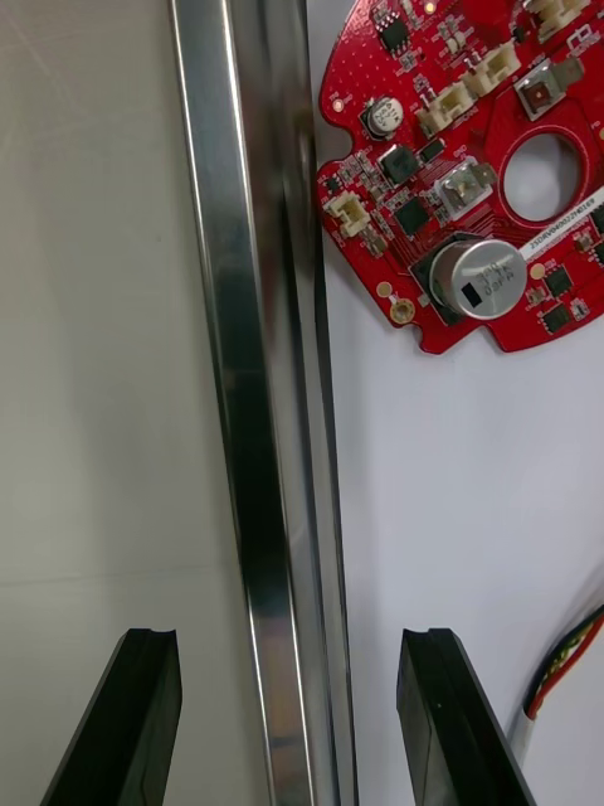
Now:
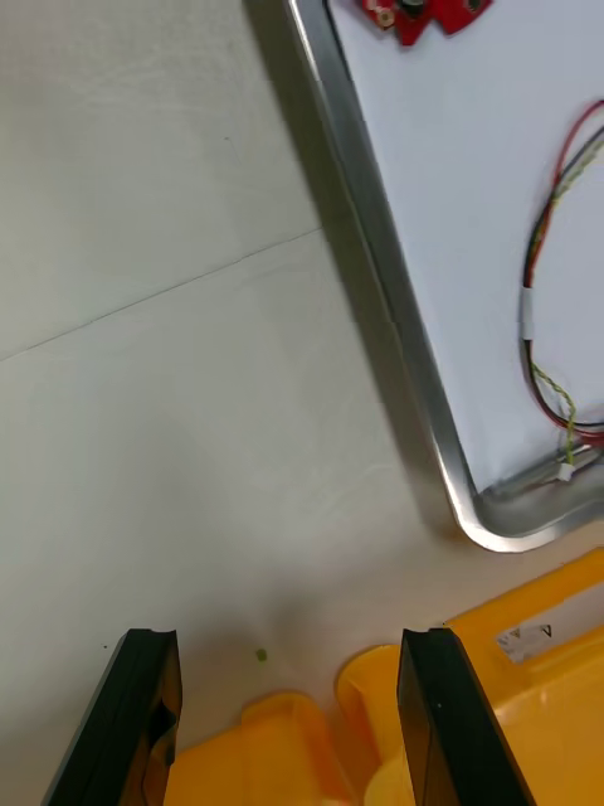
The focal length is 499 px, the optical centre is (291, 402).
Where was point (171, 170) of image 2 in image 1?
out of view
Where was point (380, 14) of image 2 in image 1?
moved
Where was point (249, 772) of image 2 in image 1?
out of view
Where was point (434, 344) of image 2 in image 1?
out of view
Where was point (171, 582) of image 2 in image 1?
out of view
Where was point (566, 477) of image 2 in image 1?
out of view
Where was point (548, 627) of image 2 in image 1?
out of view
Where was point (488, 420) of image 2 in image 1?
out of view
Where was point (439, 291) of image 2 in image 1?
out of view
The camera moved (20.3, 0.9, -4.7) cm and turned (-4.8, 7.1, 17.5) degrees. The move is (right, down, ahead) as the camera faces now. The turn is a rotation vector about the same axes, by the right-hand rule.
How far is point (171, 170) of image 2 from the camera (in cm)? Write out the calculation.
Same point in image 1: out of view, so can't triangulate
Depth by eye ≈ 19.0 cm
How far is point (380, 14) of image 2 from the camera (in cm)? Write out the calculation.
Same point in image 1: it moved, so can't triangulate
Depth by eye ≈ 18.7 cm
